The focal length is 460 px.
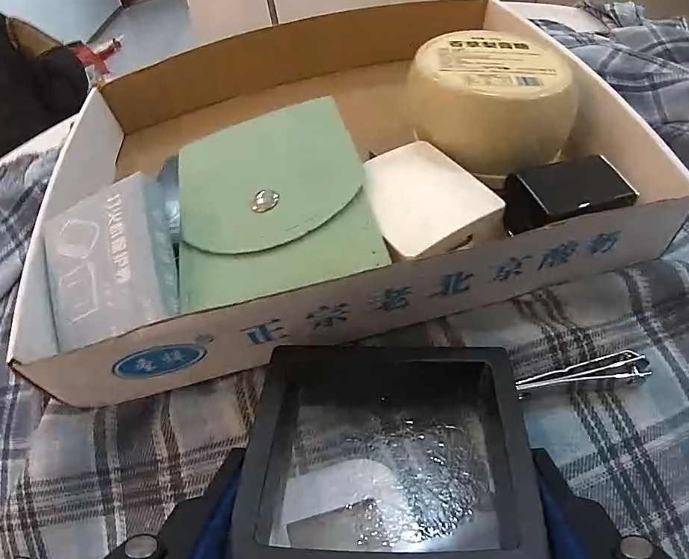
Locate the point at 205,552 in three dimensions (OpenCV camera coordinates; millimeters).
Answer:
(-28, 50, 73)

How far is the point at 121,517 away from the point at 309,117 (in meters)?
0.167

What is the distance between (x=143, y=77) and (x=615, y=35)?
0.320 meters

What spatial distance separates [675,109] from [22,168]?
410 millimetres

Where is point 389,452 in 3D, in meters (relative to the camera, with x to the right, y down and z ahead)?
(0.011, 0.044, 0.111)

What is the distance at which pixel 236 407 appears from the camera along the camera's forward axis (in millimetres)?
144

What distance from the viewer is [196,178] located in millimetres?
173

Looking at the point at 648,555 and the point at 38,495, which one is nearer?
the point at 648,555

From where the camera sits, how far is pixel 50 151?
265 mm

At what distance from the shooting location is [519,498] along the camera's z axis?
0.282 ft

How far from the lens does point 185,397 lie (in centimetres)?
14.7

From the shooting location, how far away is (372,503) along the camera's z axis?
9.8 centimetres

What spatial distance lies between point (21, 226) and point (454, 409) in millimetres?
254

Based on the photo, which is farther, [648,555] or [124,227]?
[124,227]

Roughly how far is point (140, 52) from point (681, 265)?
302.6 centimetres

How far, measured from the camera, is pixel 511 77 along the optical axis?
159 millimetres

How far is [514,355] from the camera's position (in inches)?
5.49

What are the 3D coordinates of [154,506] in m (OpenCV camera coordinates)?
(-0.064, 0.072, 0.128)

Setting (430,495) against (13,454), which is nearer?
(430,495)

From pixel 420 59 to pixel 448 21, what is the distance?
0.101 m

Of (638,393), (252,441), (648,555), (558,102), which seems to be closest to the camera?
(648,555)

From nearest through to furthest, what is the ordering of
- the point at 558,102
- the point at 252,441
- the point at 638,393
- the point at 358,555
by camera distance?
1. the point at 358,555
2. the point at 252,441
3. the point at 638,393
4. the point at 558,102

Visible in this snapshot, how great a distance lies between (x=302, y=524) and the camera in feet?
0.303
